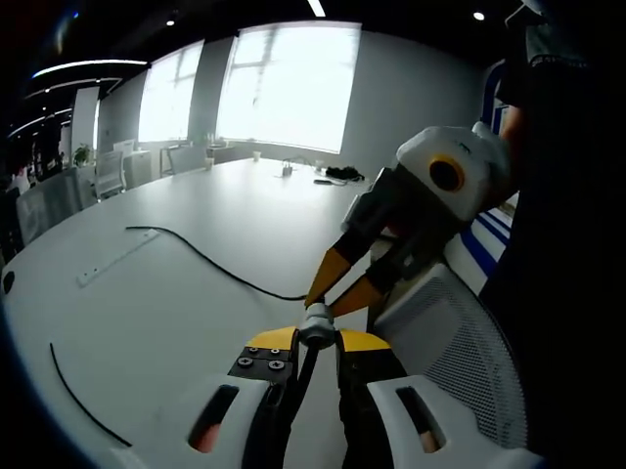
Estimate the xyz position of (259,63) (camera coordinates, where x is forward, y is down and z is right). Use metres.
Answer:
(2.038, -2.405, -0.785)

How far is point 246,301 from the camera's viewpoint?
34.8 cm

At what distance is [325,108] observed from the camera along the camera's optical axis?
7.082ft

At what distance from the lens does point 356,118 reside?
207.4 cm

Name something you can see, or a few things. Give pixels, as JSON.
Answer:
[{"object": "cable gland", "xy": [315, 321]}]

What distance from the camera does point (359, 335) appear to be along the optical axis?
98 mm

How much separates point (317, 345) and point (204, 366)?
222mm

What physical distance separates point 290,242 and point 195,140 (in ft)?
10.526

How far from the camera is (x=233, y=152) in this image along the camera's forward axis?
2522 millimetres

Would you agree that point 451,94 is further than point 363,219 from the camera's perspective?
Yes

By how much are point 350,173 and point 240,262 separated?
1.394 meters

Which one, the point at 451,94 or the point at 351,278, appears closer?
the point at 351,278

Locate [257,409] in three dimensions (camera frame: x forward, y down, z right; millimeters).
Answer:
(45, 53, -18)

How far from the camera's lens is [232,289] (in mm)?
366

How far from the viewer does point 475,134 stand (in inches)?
4.14

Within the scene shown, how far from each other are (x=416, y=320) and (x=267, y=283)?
0.935 ft

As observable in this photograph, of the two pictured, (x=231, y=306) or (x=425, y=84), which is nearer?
(x=231, y=306)

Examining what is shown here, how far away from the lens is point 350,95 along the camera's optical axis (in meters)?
1.964
